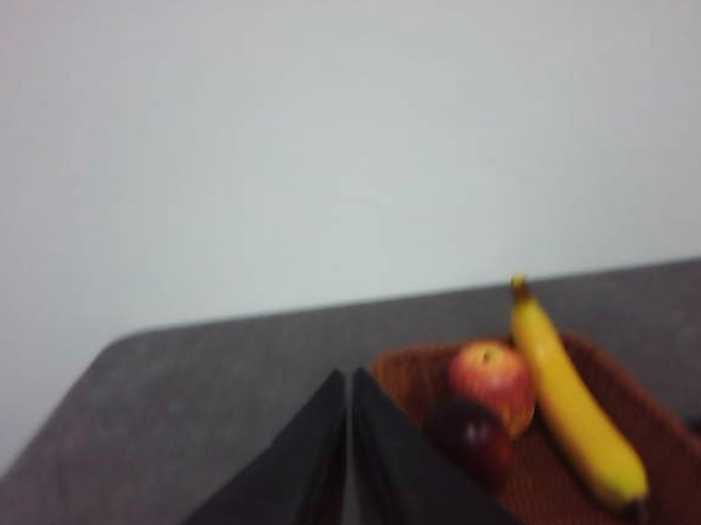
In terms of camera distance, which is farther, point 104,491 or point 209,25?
point 209,25

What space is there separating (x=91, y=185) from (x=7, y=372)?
287 millimetres

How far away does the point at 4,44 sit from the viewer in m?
0.629

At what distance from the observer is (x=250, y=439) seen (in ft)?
1.645

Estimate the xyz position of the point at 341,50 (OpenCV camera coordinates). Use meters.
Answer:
(-0.011, -0.260, 0.667)

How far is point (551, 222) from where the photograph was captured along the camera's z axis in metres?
0.762

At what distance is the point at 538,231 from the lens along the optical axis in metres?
0.764

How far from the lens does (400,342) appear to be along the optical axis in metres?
0.649

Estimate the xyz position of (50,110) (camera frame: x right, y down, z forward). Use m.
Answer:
(-0.358, -0.182, 0.655)

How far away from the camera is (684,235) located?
2.591 ft

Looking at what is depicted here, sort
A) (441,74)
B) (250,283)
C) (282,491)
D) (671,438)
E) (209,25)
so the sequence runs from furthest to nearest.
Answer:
(250,283) > (441,74) > (209,25) > (671,438) > (282,491)

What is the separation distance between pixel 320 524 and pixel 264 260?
0.658 m

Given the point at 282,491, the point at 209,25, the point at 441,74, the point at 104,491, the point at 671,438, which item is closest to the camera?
the point at 282,491

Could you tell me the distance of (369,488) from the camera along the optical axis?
100mm

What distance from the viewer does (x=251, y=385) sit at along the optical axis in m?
0.592

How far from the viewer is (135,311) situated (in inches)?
29.13

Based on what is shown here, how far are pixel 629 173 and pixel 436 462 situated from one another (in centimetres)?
77.7

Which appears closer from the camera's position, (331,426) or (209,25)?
(331,426)

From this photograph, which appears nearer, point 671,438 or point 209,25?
point 671,438

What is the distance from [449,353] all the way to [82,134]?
1.663ft

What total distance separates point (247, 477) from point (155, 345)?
2.216 feet

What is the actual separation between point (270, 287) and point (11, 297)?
0.331 meters

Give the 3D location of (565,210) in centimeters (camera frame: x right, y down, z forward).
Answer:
(29.6, -7.2, 75.8)
